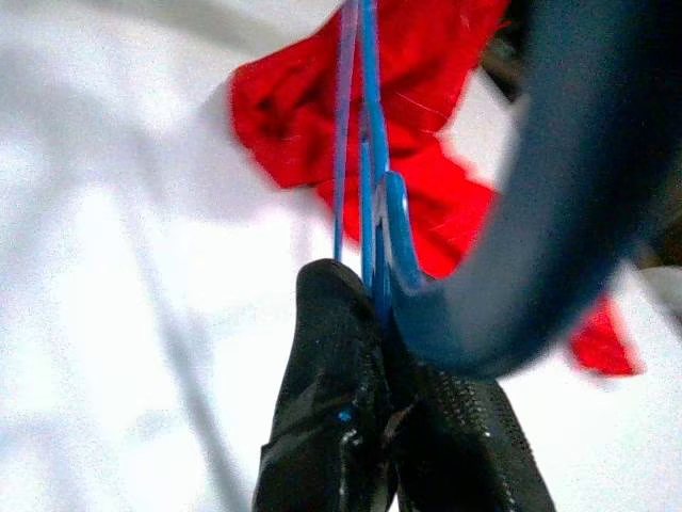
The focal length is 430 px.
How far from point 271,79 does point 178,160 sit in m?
0.077

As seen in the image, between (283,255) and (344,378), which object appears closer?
(344,378)

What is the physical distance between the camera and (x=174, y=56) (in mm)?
301

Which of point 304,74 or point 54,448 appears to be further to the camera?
point 304,74

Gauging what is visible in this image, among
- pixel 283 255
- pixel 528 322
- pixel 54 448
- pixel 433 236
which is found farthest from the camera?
pixel 433 236

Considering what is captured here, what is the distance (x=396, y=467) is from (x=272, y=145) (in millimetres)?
242

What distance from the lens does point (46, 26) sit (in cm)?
25.5

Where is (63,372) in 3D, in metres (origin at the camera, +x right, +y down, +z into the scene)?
(-0.099, 0.043, 0.157)

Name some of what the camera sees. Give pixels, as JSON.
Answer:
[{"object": "thin blue plastic hanger", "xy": [375, 117]}]

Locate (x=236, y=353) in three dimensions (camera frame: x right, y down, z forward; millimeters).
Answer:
(-47, 45, 197)

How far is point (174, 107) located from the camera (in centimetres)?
27.1

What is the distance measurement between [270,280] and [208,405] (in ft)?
0.245

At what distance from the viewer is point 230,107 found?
29.4 centimetres

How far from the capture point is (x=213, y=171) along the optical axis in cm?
25.7

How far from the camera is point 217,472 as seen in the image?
0.538 ft

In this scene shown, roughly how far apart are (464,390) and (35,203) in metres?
0.201

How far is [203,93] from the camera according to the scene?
0.965 feet

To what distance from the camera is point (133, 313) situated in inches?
7.21
